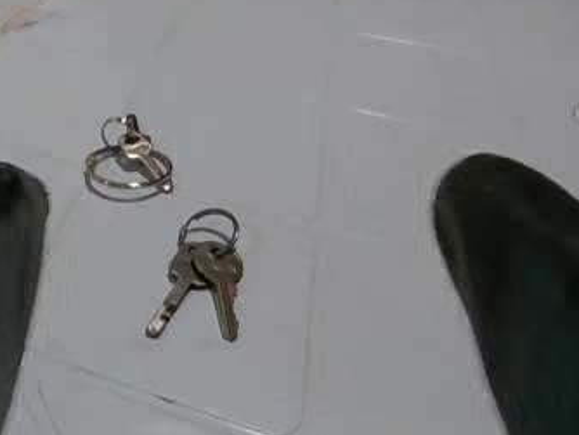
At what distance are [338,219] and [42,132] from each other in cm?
15.6

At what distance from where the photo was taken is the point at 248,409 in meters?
0.233

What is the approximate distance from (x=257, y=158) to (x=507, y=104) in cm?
16.8

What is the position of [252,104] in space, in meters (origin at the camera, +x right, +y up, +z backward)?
(-0.022, 0.064, -0.387)

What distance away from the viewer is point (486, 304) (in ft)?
0.314

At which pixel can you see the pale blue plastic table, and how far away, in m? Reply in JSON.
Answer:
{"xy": [468, 70], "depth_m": 0.455}

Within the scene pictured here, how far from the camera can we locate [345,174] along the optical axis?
1.129 ft

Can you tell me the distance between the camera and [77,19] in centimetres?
45.0

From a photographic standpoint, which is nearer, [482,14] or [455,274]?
[455,274]

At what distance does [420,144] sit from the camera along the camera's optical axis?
37.7 centimetres

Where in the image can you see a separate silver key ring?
[127,162]

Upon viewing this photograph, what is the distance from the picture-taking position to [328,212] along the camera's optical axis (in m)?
0.319

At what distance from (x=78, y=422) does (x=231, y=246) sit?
0.097m

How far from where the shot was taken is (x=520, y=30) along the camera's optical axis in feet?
1.704

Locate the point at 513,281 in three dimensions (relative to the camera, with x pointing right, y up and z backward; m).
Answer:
(0.026, -0.007, -0.088)

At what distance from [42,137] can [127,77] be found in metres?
0.080

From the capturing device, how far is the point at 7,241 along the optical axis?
0.081 metres

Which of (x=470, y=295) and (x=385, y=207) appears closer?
(x=470, y=295)

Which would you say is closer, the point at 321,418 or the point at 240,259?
the point at 321,418
